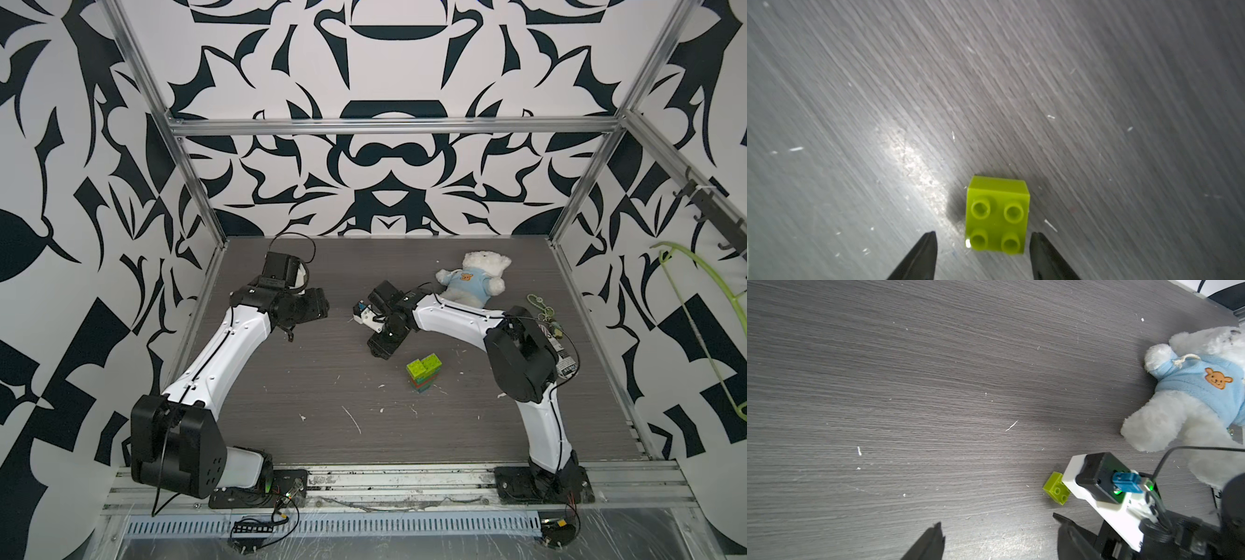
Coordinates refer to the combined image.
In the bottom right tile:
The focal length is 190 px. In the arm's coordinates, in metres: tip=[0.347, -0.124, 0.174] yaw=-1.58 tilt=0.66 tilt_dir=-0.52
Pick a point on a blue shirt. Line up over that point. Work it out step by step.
Blue shirt: pixel (1196, 392)
Going straight down, the gripper lands at: (953, 485)
Offset right in the picture ≈ 0.373 m
Offset up in the picture ≈ 0.129 m
Picture right, in the arm's axes = (cos(yaw), sin(yaw)) = (cos(-1.58), sin(-1.58)) = (-0.009, -1.000)
Picture up, in the arm's axes = (-sin(yaw), cos(yaw)) = (1.000, -0.009)
Move = offset right * picture right + offset up * picture up = 0.373 * (-0.009, -1.000) + 0.129 * (1.000, -0.009) = (0.126, -0.374) m
Goal = tip + move = (0.347, -0.124) + (0.126, -0.374) = (0.473, -0.498) m
Distance to move = sqrt(0.126^2 + (-0.374)^2) = 0.395 m
Lined up already (within 0.02 m)? 0.395 >= 0.02, so no
